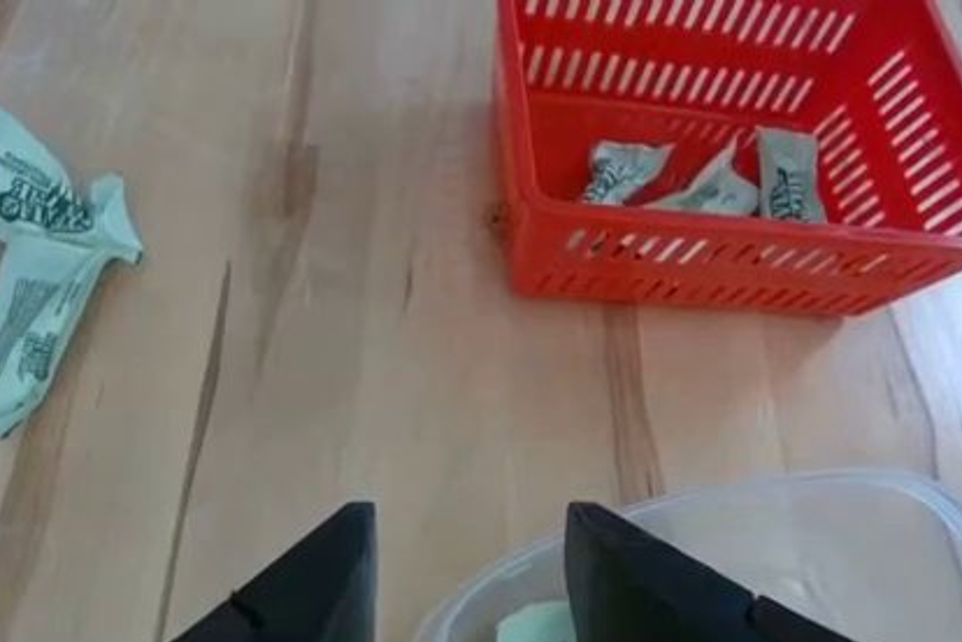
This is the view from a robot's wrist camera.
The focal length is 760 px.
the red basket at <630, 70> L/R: right
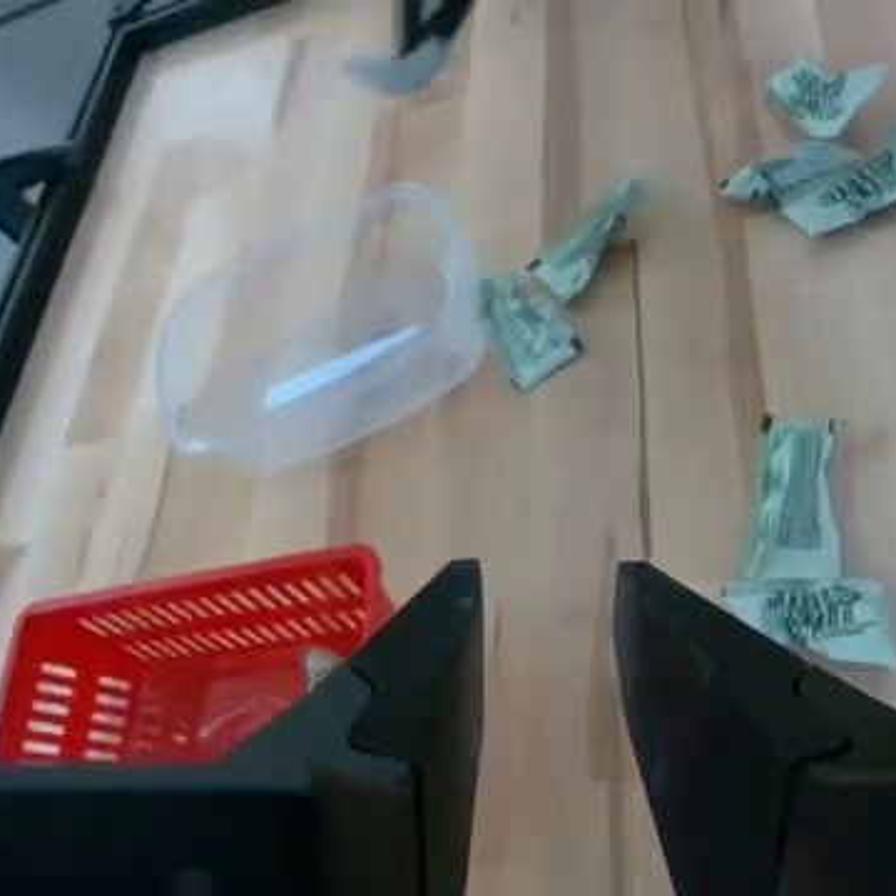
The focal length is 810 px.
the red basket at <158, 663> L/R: left
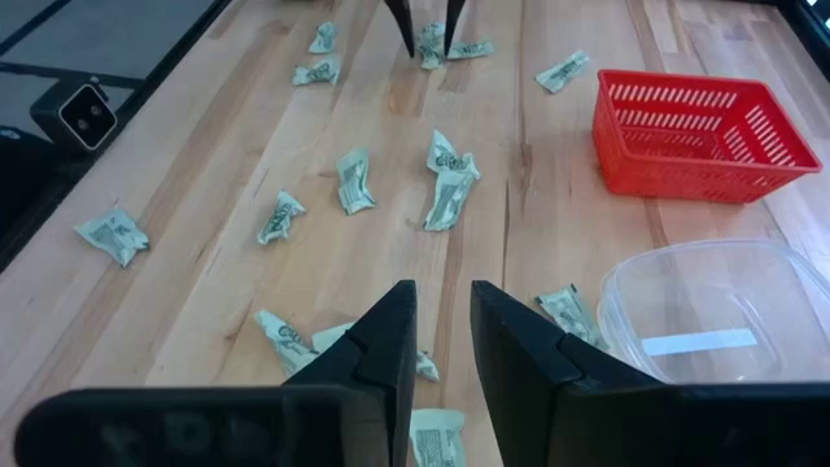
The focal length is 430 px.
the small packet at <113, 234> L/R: left
